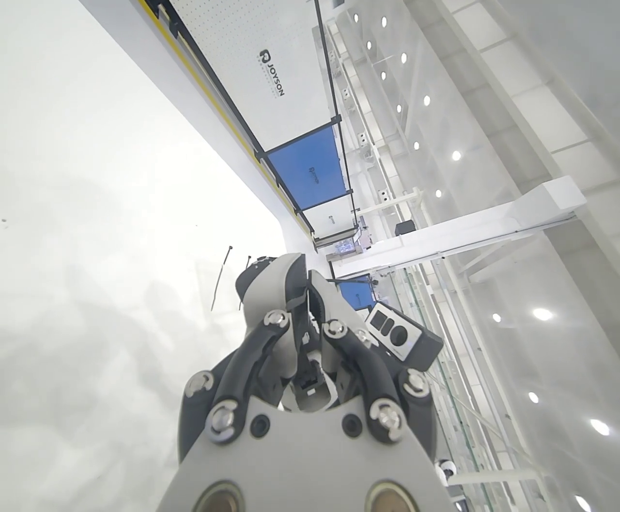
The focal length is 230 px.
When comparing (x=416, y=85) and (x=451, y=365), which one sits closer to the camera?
(x=416, y=85)

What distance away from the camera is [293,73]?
1649 mm

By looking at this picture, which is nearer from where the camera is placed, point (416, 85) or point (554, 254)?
point (554, 254)

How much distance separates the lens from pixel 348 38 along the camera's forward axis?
4.815m

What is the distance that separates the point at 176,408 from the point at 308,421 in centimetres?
23.4

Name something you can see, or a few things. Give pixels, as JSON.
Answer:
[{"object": "strap", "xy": [300, 302]}]

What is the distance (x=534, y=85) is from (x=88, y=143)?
13.049 ft

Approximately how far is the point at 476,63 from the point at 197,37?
3.461 metres

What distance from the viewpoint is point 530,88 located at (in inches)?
90.55

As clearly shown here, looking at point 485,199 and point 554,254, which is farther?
point 485,199

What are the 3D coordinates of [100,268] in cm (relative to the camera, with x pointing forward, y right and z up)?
(20.0, -18.7, 0.2)

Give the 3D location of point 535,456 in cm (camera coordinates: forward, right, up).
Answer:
(292.3, 337.4, -271.4)

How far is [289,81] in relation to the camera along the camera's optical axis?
1.694 m

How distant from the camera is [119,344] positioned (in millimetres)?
196

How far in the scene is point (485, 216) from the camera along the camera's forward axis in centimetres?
247.4

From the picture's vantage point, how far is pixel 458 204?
368.6 centimetres

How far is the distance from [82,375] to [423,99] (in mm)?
5339

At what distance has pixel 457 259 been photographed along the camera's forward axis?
4.176m
